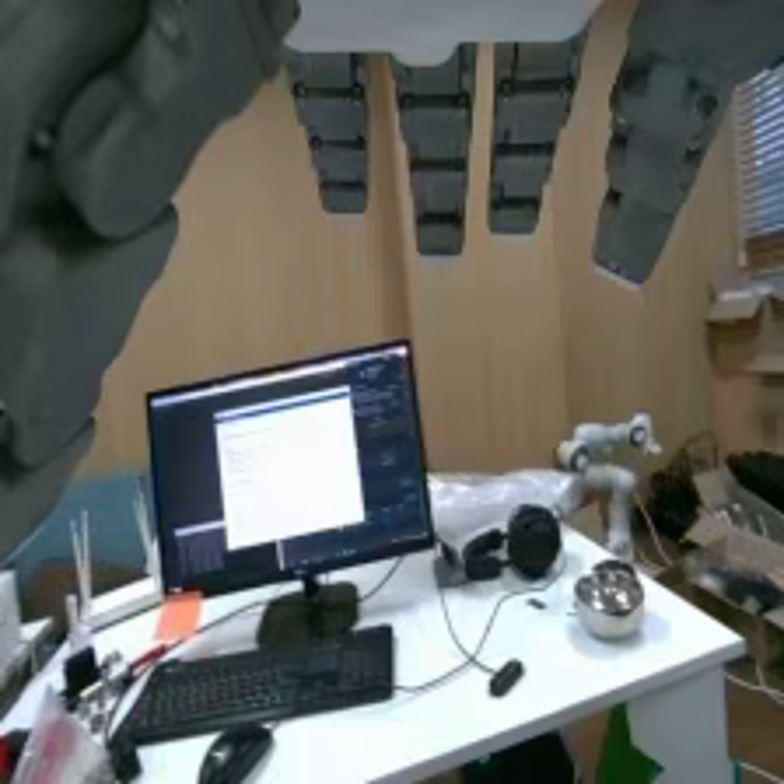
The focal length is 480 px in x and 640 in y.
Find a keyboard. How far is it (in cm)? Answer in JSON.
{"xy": [358, 666], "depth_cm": 79.7}
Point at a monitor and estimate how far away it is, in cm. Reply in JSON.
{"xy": [309, 470], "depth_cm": 97.1}
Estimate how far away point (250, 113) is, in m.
2.556
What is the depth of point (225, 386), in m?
0.973
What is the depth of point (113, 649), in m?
1.004
